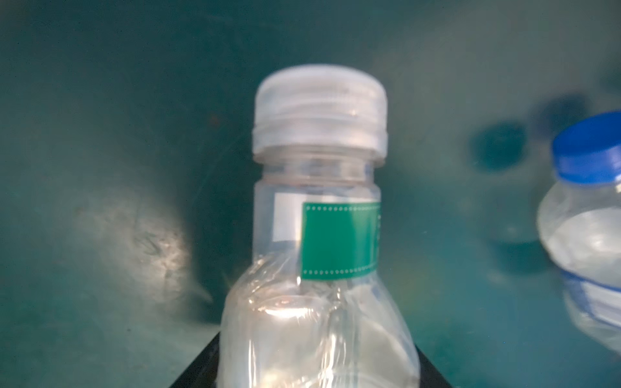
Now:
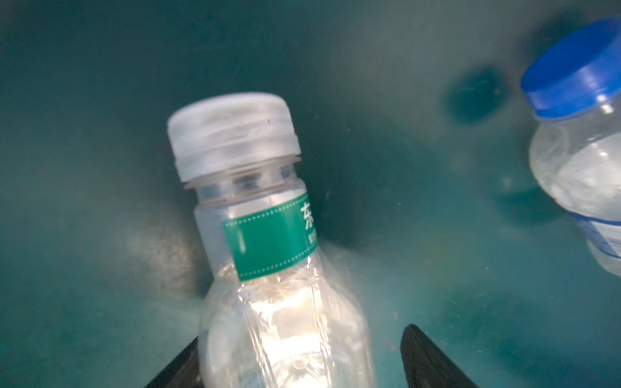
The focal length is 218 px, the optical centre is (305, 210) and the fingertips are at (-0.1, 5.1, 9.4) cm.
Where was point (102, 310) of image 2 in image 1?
[87, 290]
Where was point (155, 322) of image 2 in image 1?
[147, 315]
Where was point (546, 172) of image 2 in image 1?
[553, 229]
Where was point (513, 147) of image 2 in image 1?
[523, 201]
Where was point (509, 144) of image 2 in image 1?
[519, 197]
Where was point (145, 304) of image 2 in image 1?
[140, 292]
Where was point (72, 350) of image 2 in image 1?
[35, 334]
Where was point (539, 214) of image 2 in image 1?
[529, 266]
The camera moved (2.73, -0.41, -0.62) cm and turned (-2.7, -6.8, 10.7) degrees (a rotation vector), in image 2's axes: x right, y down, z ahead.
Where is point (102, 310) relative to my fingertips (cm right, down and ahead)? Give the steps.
In image 1: (87, 290)
Lens distortion: small
With the camera's turn undone = (87, 290) rotated by (2.7, 6.8, -10.7) degrees = (152, 304)
Parallax in x = 152 - 102 = 50 px
Pixels from centre = 152 - 305 = -153 px
Depth = (focal length * move right - pixels from centre * move ahead) / parallax = (218 * 2.73 - (-153) * (-0.62)) / 50 = (595.14 - 94.86) / 50 = 500.28 / 50 = 10.0 cm
Right of the camera ~ -9.4 cm
Down from the camera ~ 4.3 cm
Offset = (right, down, depth) - fingertips = (-9.4, 4.3, 10.0) - (-0.1, 5.1, 9.4) = (-9.3, -0.8, 0.6) cm
Would closing now pinch that exact spot? no
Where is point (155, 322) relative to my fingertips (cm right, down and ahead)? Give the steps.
In image 1: (147, 315)
Lens distortion: small
With the camera's turn undone = (147, 315) rotated by (2.7, 6.8, -10.7) degrees = (205, 319)
Parallax in x = 205 - 155 = 50 px
Pixels from centre = 205 - 305 = -100 px
Depth = (focal length * move right - pixels from centre * move ahead) / parallax = (218 * 2.73 - (-100) * (-0.62)) / 50 = (595.14 - 62) / 50 = 533.14 / 50 = 10.7 cm
Right of the camera ~ -7.4 cm
Down from the camera ~ 5.1 cm
Offset = (right, down, depth) - fingertips = (-7.4, 5.1, 10.7) - (-0.1, 5.1, 9.4) = (-7.3, 0.0, 1.3) cm
Would closing now pinch that exact spot? no
